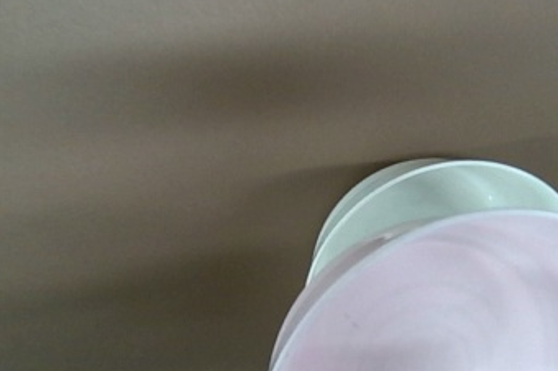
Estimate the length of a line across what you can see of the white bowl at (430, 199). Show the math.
Physical size ≈ 9.7 cm
Edges: (320, 231), (534, 177)
Size in pixels = √((534 - 320)² + (231 - 177)²) = 221 px
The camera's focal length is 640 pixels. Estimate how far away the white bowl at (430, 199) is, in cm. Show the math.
Depth = focal length × physical size / size in pixels = 640 × 9.7 / 221 = 28.1 cm
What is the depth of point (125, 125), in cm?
25.0
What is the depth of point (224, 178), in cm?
26.4
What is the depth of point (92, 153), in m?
0.252
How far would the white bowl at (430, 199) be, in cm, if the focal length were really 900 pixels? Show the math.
Depth = focal length × physical size / size in pixels = 900 × 9.7 / 221 = 39.5 cm
